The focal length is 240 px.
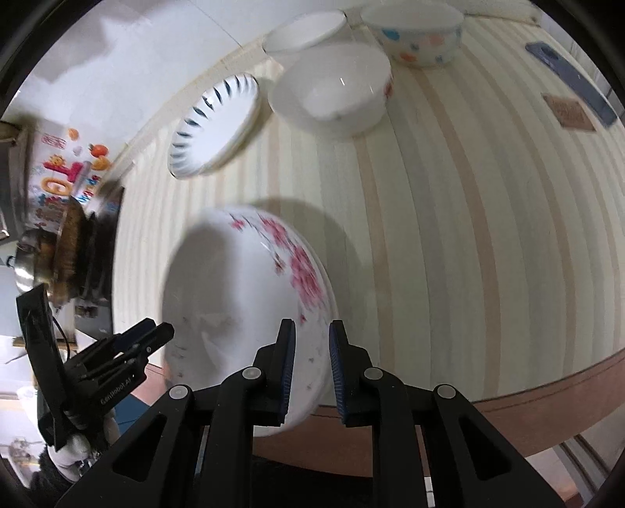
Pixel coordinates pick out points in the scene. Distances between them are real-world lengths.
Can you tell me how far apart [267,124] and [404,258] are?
8.78 inches

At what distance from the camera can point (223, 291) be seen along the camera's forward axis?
229 millimetres

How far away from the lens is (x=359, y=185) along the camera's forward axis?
0.20 m

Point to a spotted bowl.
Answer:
(418, 35)

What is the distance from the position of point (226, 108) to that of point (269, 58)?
0.368 ft

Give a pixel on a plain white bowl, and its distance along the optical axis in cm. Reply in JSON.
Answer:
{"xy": [332, 90], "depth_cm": 21.0}

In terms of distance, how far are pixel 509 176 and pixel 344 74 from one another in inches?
7.16

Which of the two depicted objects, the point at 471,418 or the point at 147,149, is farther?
the point at 147,149

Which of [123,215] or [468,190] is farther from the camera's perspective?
[123,215]

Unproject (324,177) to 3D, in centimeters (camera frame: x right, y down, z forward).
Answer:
(1.2, -8.2, 21.6)

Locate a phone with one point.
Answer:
(570, 78)

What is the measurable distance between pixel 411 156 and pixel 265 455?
339 mm

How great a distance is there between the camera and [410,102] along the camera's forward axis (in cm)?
18.5

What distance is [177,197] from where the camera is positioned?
0.32m

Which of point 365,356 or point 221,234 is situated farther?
point 221,234

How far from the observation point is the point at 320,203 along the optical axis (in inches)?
8.45

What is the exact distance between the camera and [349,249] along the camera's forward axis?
0.20 m

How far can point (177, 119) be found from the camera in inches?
14.59

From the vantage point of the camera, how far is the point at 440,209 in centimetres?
16.9

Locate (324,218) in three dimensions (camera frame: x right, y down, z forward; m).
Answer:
(0.012, -0.041, 0.211)
